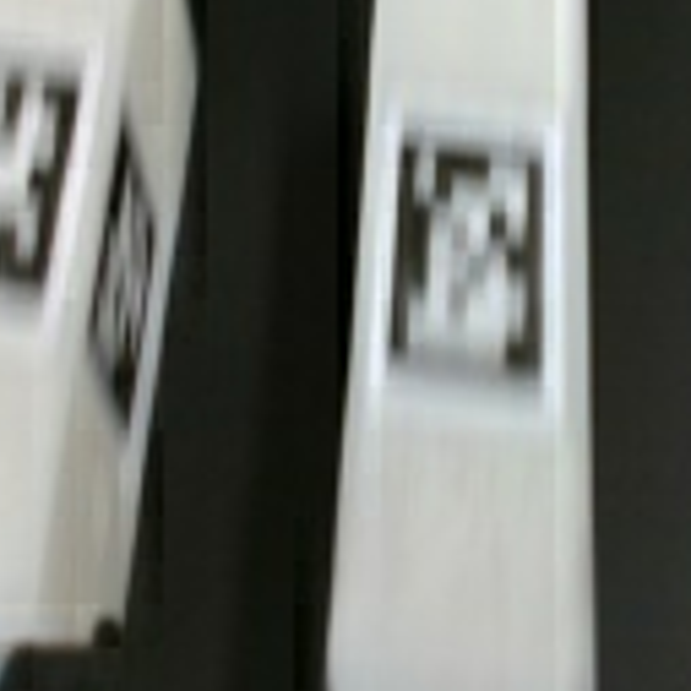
**Where along the depth axis is the spot at (416,628), counting from the camera?**
approximately 3.9 inches

**need distance the spot at (497,405) to the spot at (2,399)**
approximately 2.4 inches

**Which is the more distant of the spot at (2,399) and the spot at (269,421)?**
the spot at (269,421)

**Find the distance between the spot at (497,405) and the camera.**
approximately 4.2 inches

**Could you tell me how far apart the spot at (269,421) and the spot at (416,155) really are?**
approximately 1.5 inches

